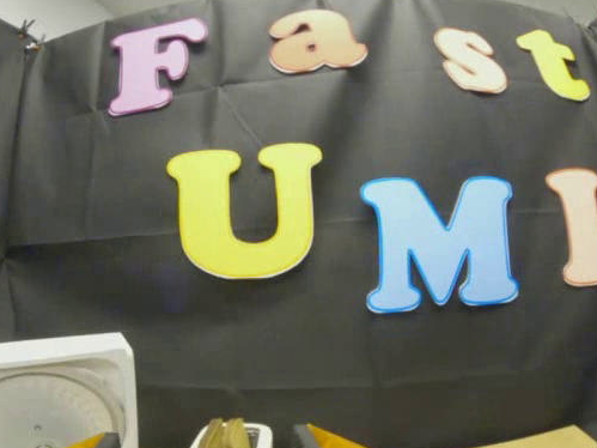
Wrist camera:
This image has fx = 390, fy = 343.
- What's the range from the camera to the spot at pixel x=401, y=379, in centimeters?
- 76.8 centimeters
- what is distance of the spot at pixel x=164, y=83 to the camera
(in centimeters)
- 92.4 centimeters
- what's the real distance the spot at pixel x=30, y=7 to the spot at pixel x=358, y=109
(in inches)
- 71.3 inches
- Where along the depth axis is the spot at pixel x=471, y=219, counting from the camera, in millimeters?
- 797 millimeters
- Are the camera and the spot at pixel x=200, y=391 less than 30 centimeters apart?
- Nope
